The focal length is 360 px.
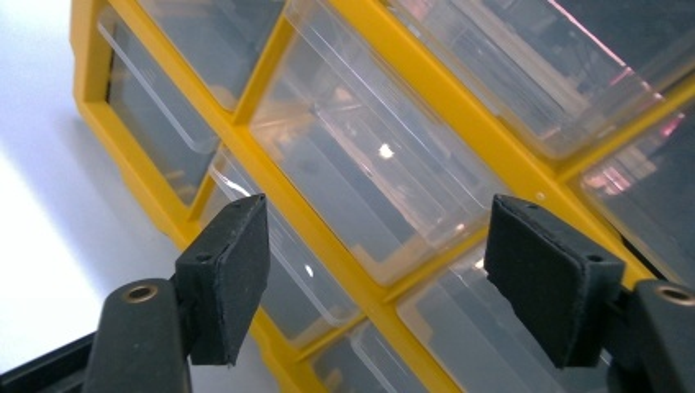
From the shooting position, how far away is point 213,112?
0.19m

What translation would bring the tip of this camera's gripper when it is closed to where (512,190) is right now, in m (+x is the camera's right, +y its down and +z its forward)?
(0.047, -0.008, 0.008)

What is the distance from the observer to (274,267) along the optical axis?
8.66 inches

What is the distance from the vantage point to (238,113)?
18.5cm

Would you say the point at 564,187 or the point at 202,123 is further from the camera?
the point at 202,123

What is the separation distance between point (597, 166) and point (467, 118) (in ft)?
0.14

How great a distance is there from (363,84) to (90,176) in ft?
0.74

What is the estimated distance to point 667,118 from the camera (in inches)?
3.84

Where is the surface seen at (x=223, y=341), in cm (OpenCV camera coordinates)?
(-2.5, 2.9, 7.1)

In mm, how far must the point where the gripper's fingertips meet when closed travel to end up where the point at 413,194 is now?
41

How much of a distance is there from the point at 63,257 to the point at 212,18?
169 millimetres

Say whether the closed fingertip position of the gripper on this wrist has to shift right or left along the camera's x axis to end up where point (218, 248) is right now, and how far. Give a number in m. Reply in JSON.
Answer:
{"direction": "left", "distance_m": 0.036}

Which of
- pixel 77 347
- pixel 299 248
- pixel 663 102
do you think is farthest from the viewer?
pixel 299 248

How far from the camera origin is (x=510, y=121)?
121mm

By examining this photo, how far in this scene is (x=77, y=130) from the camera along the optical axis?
0.893 feet

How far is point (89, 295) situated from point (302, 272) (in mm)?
134

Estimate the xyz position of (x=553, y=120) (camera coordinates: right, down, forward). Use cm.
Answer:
(6.6, -2.4, 11.4)

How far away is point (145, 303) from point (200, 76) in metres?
0.17

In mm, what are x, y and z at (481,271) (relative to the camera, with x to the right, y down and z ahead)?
(54, 30, 143)

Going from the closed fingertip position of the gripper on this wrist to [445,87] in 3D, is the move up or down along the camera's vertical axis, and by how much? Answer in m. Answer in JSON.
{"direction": "up", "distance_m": 0.045}

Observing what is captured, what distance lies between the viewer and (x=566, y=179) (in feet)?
0.37

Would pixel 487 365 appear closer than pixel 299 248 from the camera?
Yes

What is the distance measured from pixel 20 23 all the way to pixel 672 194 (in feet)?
1.47

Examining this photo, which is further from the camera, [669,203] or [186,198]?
[186,198]

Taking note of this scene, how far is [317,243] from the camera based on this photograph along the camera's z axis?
0.18m

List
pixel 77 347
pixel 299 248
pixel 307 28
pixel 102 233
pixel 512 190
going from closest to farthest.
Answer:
1. pixel 77 347
2. pixel 512 190
3. pixel 307 28
4. pixel 299 248
5. pixel 102 233

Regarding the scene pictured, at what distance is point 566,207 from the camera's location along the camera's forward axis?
11.3 centimetres
